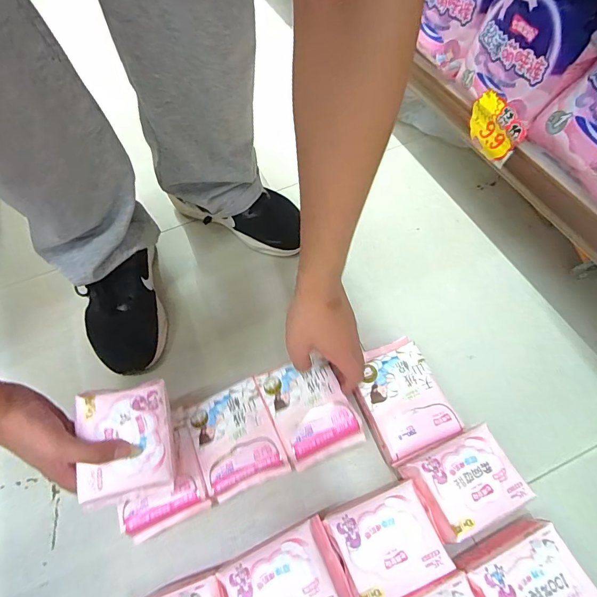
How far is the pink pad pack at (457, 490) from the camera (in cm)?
41.3
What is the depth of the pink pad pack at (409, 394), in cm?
49.2
